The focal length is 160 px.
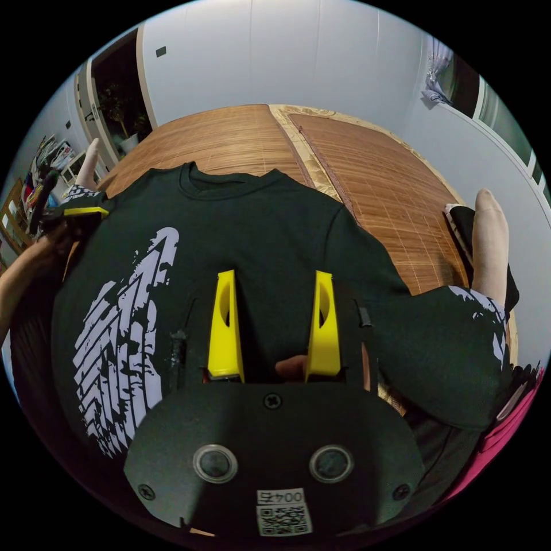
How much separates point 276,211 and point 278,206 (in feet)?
0.04

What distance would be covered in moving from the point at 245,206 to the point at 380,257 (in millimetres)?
218

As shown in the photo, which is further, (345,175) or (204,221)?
(345,175)

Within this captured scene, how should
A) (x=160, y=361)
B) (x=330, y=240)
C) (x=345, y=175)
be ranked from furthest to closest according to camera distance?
(x=345, y=175) > (x=330, y=240) > (x=160, y=361)

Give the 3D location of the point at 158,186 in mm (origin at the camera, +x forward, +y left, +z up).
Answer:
(273, 278, 214)

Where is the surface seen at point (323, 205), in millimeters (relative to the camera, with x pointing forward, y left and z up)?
(234, -74, 117)

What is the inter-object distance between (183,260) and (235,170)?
23.5cm

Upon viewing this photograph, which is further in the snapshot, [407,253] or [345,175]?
[345,175]

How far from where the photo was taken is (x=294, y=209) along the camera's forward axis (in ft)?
0.76

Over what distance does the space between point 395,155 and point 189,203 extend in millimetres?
806

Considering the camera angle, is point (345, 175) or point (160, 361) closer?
point (160, 361)

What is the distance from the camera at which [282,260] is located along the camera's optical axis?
197 mm

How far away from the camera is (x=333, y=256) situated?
199mm

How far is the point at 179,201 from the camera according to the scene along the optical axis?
9.74 inches

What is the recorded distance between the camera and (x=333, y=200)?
241 mm

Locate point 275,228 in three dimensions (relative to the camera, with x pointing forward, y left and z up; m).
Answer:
(0.218, 0.003, 0.071)

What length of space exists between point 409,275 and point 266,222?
0.783 feet

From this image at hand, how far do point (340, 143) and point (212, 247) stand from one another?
55.4 cm

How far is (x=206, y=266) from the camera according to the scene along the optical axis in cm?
19.4

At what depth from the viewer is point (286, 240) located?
210 millimetres

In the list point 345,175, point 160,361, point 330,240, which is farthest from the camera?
point 345,175

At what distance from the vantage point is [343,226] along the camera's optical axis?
215mm

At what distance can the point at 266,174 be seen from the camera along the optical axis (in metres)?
0.27
